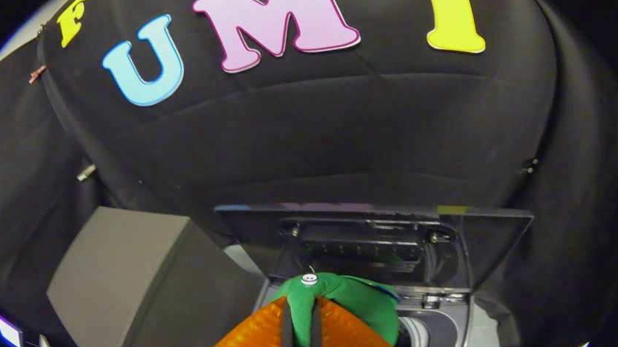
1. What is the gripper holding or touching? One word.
Cloth
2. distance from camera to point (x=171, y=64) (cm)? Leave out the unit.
56.9
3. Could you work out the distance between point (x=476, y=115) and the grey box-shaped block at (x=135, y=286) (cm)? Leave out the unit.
86.1
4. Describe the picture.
An orange gripper is at a green, cloth-like item in front of an open device with a dark lid, beside a grey box, with colourful letters on a black cloth backdrop.
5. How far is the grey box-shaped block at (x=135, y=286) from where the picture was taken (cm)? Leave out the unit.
21.8
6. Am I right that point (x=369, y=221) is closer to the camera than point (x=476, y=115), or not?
Yes
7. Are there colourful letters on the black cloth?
Yes, there are.
